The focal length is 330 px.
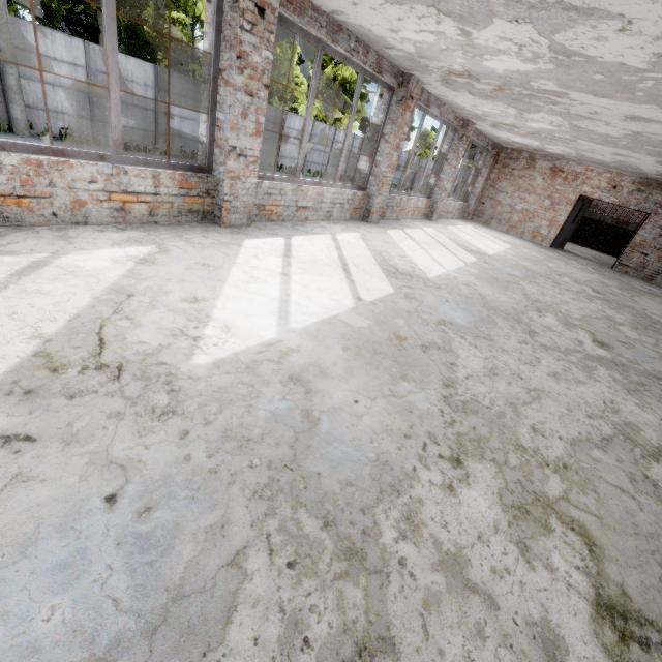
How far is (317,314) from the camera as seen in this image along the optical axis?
347cm

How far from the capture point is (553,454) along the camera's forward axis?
249 centimetres

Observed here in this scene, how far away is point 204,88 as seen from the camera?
15.2ft

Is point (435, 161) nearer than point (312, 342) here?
No

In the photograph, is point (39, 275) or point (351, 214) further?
point (351, 214)

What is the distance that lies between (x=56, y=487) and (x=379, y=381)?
2.07 meters

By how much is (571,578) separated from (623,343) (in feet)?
16.5

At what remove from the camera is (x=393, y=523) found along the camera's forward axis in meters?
1.70

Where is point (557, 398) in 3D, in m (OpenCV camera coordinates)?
(2.20, 0.66, 3.22)

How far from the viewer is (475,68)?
18.5 feet

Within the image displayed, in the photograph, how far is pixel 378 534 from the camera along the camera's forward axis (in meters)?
1.63

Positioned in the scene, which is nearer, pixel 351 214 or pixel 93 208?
pixel 93 208

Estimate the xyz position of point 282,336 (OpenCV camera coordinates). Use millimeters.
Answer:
(-429, 51, 2949)

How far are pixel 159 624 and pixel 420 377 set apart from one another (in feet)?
7.71

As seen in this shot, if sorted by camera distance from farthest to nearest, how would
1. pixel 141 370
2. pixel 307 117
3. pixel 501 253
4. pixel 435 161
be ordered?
1. pixel 435 161
2. pixel 501 253
3. pixel 307 117
4. pixel 141 370

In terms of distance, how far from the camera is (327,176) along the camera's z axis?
2780cm

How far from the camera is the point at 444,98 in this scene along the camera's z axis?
8594 millimetres

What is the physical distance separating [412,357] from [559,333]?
3.09 meters

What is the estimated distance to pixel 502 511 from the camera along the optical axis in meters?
1.93

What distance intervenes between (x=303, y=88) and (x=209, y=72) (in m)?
28.7

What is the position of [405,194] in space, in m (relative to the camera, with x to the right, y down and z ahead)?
(2.31, -4.20, 10.21)

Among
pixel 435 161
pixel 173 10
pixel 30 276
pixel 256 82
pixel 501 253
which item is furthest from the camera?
pixel 173 10

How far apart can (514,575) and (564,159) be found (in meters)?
16.4
